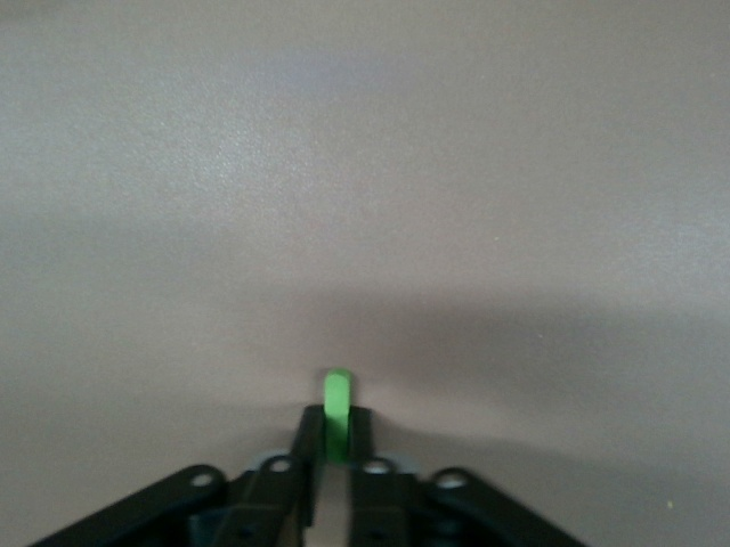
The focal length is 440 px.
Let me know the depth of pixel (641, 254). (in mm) 148 mm.
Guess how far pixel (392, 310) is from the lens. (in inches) 6.1 in.
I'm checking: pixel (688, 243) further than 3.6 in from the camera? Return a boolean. True
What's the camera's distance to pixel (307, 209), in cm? 15.4 cm.
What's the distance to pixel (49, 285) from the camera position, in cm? 16.1 cm.
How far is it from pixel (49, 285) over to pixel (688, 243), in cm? 22.6 cm.
